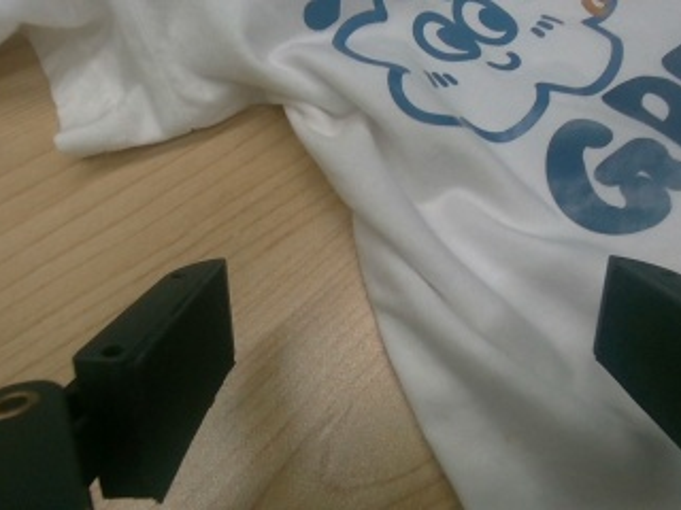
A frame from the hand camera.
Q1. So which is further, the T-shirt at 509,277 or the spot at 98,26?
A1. The spot at 98,26.

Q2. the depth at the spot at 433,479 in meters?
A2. 0.102 meters.

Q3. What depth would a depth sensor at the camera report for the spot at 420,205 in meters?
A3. 0.132 meters.

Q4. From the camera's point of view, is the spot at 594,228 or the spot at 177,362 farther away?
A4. The spot at 594,228.

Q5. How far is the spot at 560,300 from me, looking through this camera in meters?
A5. 0.114 meters.

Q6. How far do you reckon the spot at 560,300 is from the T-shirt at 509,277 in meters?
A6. 0.014 meters.

